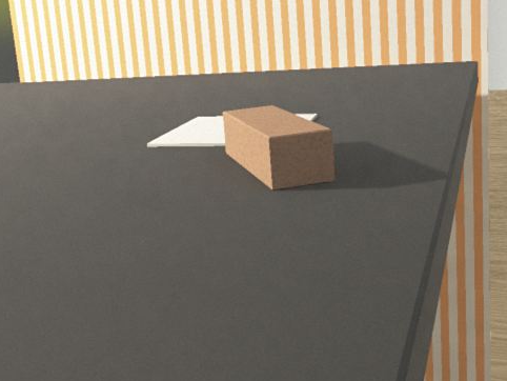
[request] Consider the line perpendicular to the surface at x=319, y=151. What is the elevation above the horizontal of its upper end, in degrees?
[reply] 0 degrees
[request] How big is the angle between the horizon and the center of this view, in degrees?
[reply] 16 degrees
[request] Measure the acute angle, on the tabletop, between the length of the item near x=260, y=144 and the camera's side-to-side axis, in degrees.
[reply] 73 degrees
